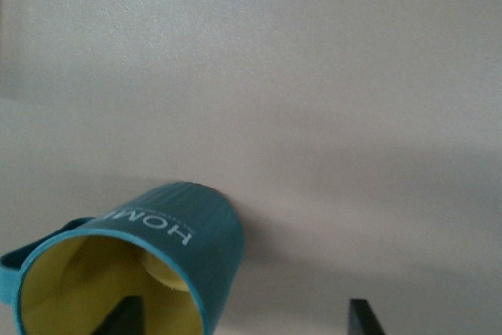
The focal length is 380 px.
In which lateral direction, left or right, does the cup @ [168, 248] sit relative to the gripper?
To reach the cup @ [168, 248], the hand has to go left.
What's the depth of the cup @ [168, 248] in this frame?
Measured from the camera, the cup @ [168, 248] is 14.5 centimeters away.
